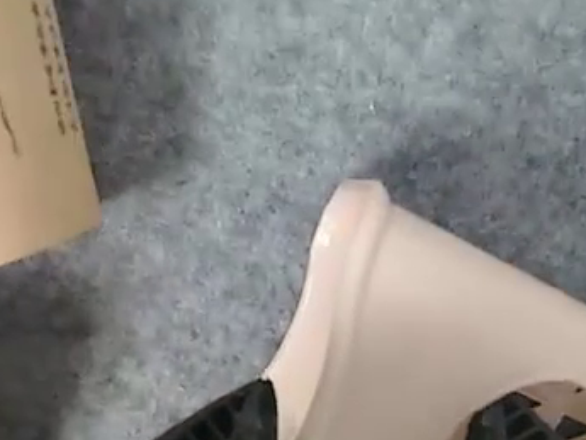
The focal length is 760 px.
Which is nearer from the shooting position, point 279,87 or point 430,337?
point 430,337

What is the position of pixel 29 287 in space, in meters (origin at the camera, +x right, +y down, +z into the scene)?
(-0.060, 0.016, 0.179)

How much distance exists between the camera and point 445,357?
12.1cm

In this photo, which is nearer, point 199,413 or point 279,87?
point 199,413

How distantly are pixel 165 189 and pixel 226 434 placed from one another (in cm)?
7.5

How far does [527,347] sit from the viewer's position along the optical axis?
4.76 inches

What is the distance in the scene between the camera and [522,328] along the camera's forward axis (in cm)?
12.1

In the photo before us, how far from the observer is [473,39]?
176 mm

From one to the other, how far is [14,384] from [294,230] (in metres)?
0.07

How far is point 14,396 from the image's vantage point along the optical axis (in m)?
0.18

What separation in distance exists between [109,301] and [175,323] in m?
0.02

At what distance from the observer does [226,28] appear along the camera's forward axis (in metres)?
0.18

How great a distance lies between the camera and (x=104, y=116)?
17.7 cm

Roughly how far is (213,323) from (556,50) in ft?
0.33

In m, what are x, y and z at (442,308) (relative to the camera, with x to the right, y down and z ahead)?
(0.024, 0.014, 0.120)

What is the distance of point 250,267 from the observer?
0.18 metres

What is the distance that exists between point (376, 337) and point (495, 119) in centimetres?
7.8

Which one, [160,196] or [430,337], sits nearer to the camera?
[430,337]

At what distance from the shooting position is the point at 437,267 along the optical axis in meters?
0.12

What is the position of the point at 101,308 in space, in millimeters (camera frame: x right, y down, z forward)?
(-44, 21, 180)
